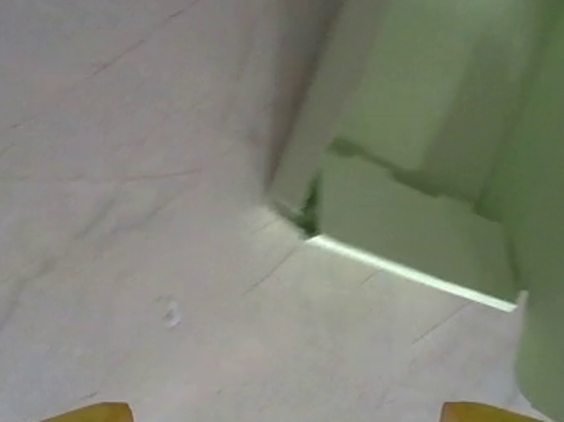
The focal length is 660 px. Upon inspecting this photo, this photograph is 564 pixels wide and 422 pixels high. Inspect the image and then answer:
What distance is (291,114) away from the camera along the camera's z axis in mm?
259

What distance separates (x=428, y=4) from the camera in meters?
0.285

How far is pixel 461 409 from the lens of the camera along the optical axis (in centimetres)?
8.8

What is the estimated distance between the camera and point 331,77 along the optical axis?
249 millimetres

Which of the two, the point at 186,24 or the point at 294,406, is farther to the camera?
the point at 294,406

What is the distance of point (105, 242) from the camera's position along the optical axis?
0.751 feet

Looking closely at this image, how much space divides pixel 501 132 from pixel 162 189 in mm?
161

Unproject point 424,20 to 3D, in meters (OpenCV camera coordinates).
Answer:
(0.063, -0.083, 0.284)

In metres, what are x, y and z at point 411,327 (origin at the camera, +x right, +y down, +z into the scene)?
(0.057, 0.051, 0.291)

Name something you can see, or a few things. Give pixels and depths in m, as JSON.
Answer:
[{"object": "paper box", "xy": [458, 122], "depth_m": 0.295}]

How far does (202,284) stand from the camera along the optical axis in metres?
0.246

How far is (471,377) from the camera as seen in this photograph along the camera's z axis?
309 mm

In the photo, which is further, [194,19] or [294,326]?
[294,326]

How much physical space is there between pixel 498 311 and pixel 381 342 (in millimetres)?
68

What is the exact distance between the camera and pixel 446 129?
0.293 metres

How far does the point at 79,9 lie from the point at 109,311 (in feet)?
0.343

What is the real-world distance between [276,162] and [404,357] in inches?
4.18

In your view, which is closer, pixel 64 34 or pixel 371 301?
pixel 64 34
